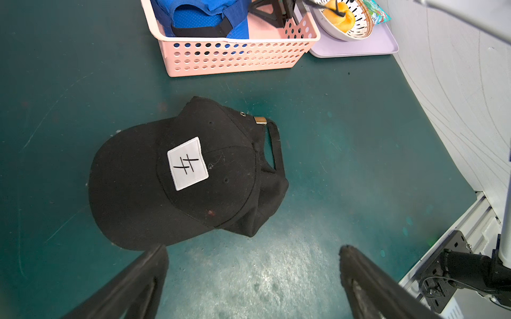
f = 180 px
The direction the black cap at <144, 214> must move sideways to be horizontally centred in the image is right.
Along the image's vertical axis, the black cap at <144, 214> is displaced from the white label in this direction: down.
In image terms, to be aligned with the gripper, the white label must travel to the right.
